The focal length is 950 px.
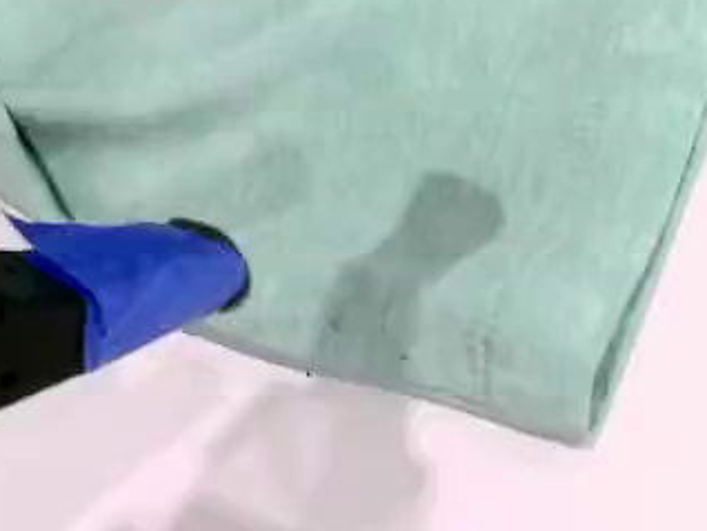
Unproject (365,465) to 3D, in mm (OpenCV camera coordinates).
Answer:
(2, 35, 151)

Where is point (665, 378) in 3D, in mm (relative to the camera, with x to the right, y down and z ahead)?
(44, 18, 134)

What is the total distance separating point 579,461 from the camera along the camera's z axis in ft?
0.446

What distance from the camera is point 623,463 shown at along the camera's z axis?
0.133 metres

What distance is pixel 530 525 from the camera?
13.6cm

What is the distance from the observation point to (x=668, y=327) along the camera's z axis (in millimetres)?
137

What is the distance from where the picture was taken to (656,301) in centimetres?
13.8

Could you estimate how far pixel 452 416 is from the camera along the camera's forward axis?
0.482 ft

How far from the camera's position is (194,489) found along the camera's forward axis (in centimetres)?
16.5

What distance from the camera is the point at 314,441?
0.515 ft

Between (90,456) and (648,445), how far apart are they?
0.102 m

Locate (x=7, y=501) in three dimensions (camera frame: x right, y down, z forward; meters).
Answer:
(-0.067, 0.050, 0.183)

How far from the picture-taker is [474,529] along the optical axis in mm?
139
